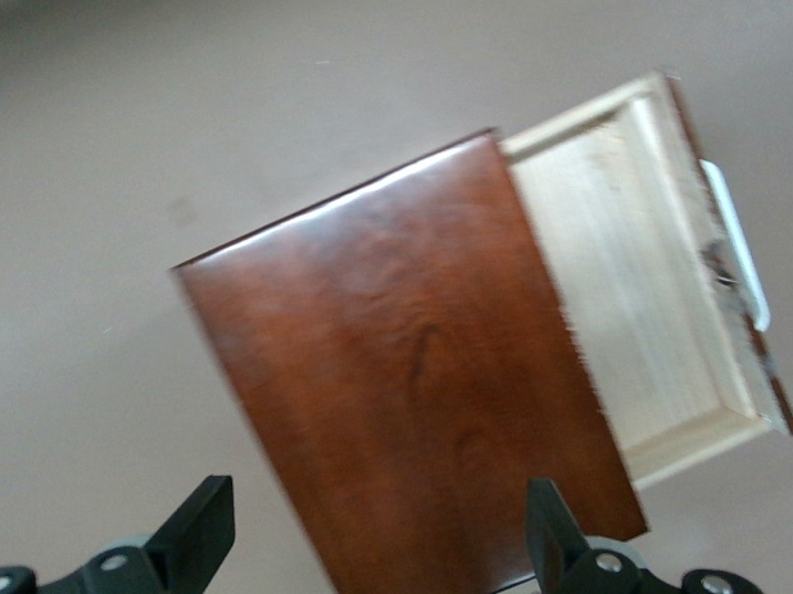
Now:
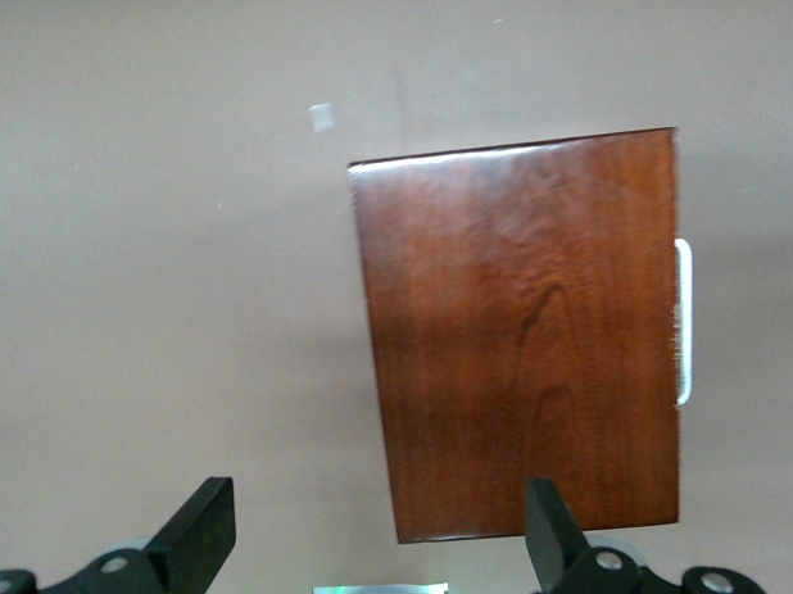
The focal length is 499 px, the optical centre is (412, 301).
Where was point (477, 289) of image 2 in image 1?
[348, 356]
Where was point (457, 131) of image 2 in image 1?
[319, 182]
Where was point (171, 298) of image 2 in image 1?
[89, 437]
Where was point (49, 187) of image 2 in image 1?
out of view
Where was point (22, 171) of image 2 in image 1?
out of view
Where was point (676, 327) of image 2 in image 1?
[570, 330]
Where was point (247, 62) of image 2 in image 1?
[88, 180]
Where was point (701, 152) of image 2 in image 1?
hidden
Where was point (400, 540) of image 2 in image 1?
out of view
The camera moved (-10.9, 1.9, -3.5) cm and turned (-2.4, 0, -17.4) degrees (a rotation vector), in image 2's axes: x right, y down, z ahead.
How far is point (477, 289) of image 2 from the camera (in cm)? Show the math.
Match in image 1: (348, 356)
Lens distortion: small
Corrected for the turn = (348, 356) rotated by (2.4, 0, 17.4) degrees = (338, 314)
Disparity in x = 338 - 477 = -139 px
Pixels from centre = 338 - 412 = -74 px
Depth = (focal length * move right - pixels from centre * move ahead) / disparity = (499 * (-10.9) - (-74) * (-3.5)) / (-139) = (-5439.1 - 259) / (-139) = -5698.1 / (-139) = 41.0 cm
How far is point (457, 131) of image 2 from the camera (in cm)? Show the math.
Match in image 1: (319, 182)
Lens distortion: small
Corrected for the turn = (319, 182) rotated by (2.4, 0, 17.4) degrees = (361, 137)
Disparity in x = 361 - 457 = -96 px
Pixels from centre = 361 - 412 = -51 px
Depth = (focal length * move right - pixels from centre * move ahead) / disparity = (499 * (-10.9) - (-51) * (-3.5)) / (-96) = (-5439.1 - 178.5) / (-96) = -5617.6 / (-96) = 58.5 cm
